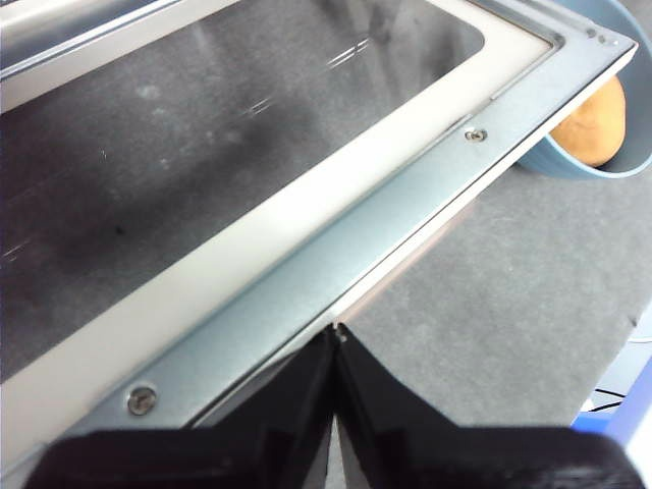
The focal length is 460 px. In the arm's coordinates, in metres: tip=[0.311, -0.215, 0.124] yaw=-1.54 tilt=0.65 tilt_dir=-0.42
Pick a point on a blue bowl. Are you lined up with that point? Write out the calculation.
Blue bowl: pixel (548, 158)
Spot straight below the gripper: (260, 352)
Offset right in the picture ≈ 0.151 m
Offset up in the picture ≈ 0.107 m
Picture right, in the arm's axes = (cos(yaw), sin(yaw)) = (cos(-1.54), sin(-1.54)) = (0.031, -1.000)
Picture up, in the arm's axes = (-sin(yaw), cos(yaw)) = (1.000, 0.031)
Move = offset right · picture right + offset up · picture up = 0.151 · (0.031, -1.000) + 0.107 · (1.000, 0.031) = (0.112, -0.148) m
Goal = tip + move = (0.311, -0.215) + (0.112, -0.148) = (0.423, -0.363) m
Distance to move = √(0.112² + (-0.148)²) = 0.186 m
Lined up (within 0.02 m)? 0.186 ≥ 0.02, so no
